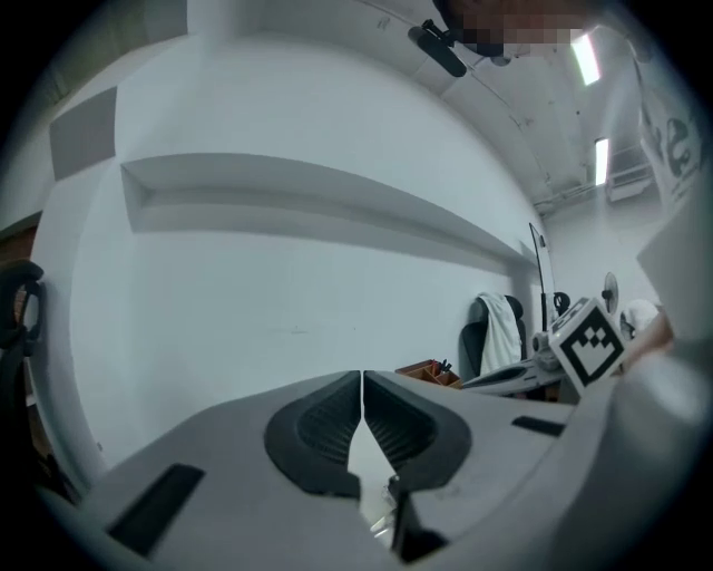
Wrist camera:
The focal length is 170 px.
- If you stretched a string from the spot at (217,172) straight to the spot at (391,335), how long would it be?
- about 776 mm
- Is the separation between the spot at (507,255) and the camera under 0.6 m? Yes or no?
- no
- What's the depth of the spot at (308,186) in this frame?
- about 476 mm
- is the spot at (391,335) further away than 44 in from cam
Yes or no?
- no
